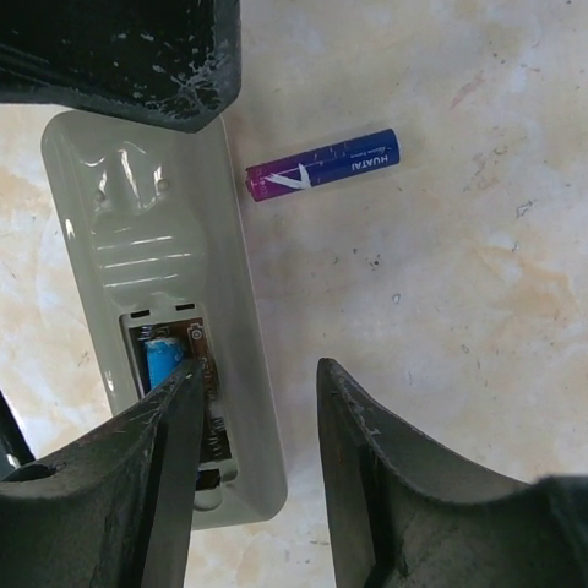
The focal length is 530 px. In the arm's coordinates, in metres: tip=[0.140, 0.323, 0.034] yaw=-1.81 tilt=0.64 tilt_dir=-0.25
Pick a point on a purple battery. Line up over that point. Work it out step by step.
Purple battery: pixel (366, 153)
Where the gripper would land: (260, 364)
Offset right in the picture ~ 0.030 m
Offset up in the picture ~ 0.060 m
Picture right, in the arm's axes = (cos(yaw), sin(yaw)) = (cos(-1.81), sin(-1.81)) = (-0.237, -0.972)
Picture up, in the arm's axes = (-sin(yaw), cos(yaw)) = (0.972, -0.237)
Move = offset right * picture right + offset up * picture up = 0.030 * (-0.237, -0.972) + 0.060 * (0.972, -0.237) = (0.051, -0.043) m
Target = tip + move = (0.140, 0.323) + (0.051, -0.043) = (0.191, 0.280) m
Length of the move = sqrt(0.051**2 + (-0.043)**2) = 0.067 m
Lined up already (within 0.02 m)? 0.067 >= 0.02, so no
